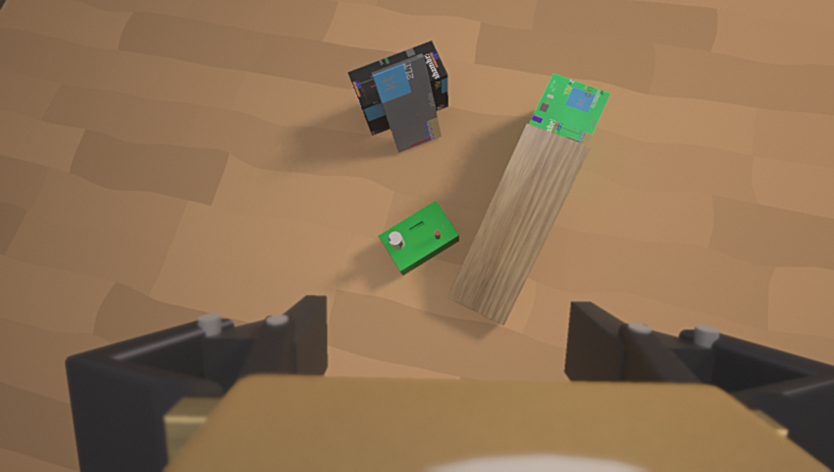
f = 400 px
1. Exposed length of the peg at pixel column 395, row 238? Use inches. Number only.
0.9
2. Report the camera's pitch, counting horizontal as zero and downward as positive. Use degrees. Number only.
74
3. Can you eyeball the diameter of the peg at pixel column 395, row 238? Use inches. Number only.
0.5
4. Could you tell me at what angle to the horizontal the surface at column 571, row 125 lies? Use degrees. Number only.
0
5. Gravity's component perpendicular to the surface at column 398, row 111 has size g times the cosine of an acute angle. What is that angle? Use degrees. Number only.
64
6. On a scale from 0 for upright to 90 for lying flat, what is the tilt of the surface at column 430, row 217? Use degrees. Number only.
90
